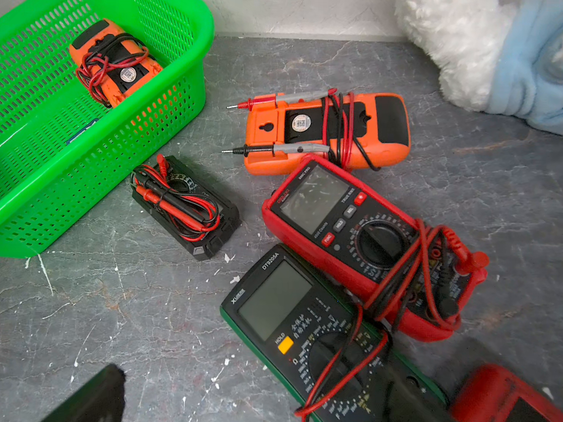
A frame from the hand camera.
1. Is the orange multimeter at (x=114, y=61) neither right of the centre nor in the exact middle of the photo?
Yes
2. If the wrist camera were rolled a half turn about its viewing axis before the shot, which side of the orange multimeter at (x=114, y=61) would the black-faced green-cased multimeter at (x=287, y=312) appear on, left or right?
Left
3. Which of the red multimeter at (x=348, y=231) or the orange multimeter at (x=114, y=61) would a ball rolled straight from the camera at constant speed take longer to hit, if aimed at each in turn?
The orange multimeter
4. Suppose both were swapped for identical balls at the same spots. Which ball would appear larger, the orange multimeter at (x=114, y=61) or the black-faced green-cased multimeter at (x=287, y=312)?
The black-faced green-cased multimeter
